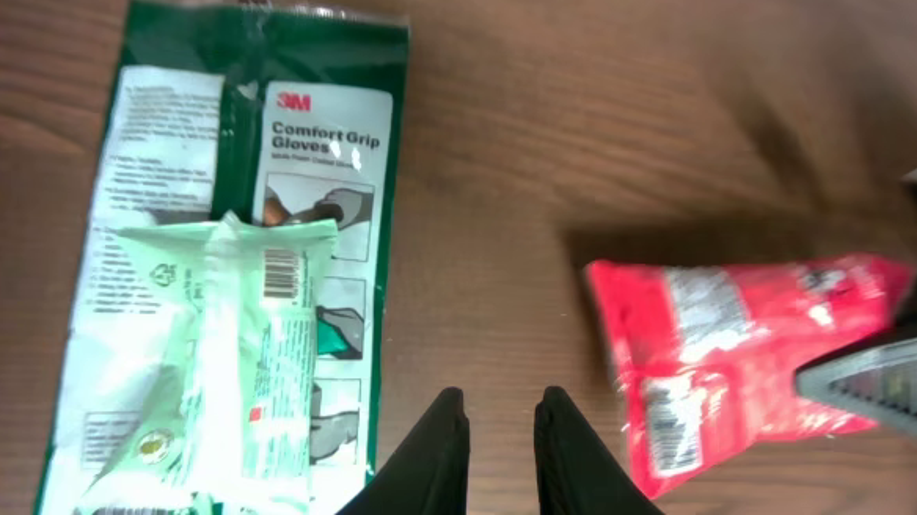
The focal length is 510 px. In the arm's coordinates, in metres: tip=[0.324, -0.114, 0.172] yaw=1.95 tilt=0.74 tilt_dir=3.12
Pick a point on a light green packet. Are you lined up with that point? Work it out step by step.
Light green packet: at (217, 446)
Going straight down, the gripper lands at: (382, 370)
Error right in the image ~ -0.064 m
Error up in the image ~ -0.027 m
Image right, in the arm's axes = (cos(yaw), sin(yaw)) = (cos(1.95), sin(1.95)) = (-0.370, 0.929)
Image up, in the arm's axes = (-sin(yaw), cos(yaw)) = (-0.929, -0.370)
Move = error right * image right + error up * image up = -0.064 * (-0.370, 0.929) + (-0.027) * (-0.929, -0.370) = (0.049, -0.049) m
New position = tip + move = (0.324, -0.114) + (0.049, -0.049) = (0.373, -0.163) m
Length of the move = sqrt(0.049**2 + (-0.049)**2) = 0.069 m
Lined up (within 0.02 m)? 0.069 >= 0.02, so no
